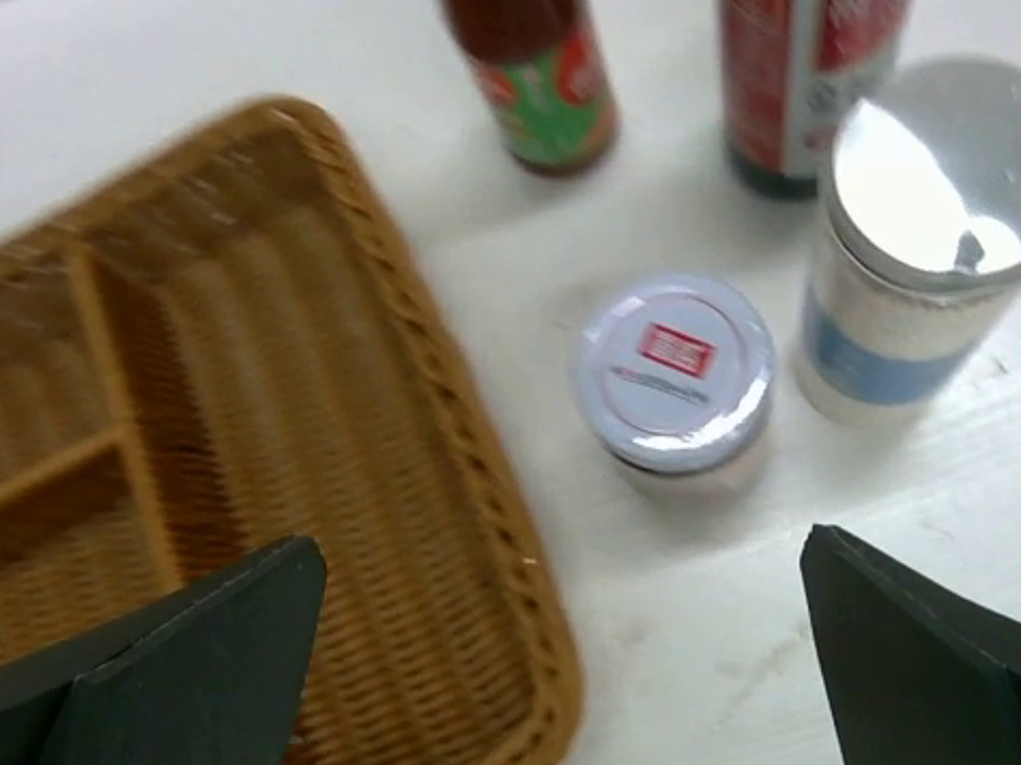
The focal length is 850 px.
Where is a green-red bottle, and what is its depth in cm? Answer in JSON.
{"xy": [525, 50], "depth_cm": 29.7}
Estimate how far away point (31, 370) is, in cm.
40.1
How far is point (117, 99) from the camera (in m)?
0.440
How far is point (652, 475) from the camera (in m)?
0.271
